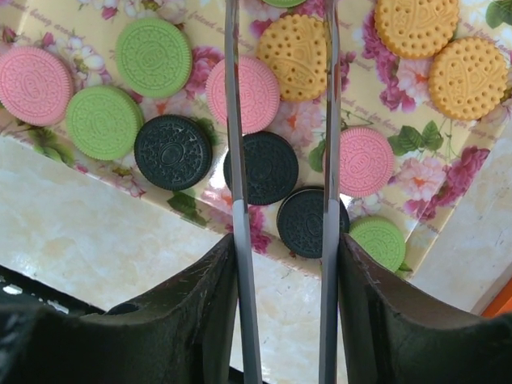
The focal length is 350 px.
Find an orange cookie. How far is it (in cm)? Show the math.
Pixel: (416, 19)
Endpoints: (375, 27), (455, 27)
Span in pixels = 455 - 375 = 80 px
True span ≈ 4.7 cm
Distance from the camera = focal length × true span / span in pixels = 350 × 4.7 / 80 = 20.6 cm
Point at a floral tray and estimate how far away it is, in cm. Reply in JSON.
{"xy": [71, 24], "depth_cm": 20.3}
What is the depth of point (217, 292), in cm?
8.8
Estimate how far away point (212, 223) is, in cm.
22.3
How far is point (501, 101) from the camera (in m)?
0.22
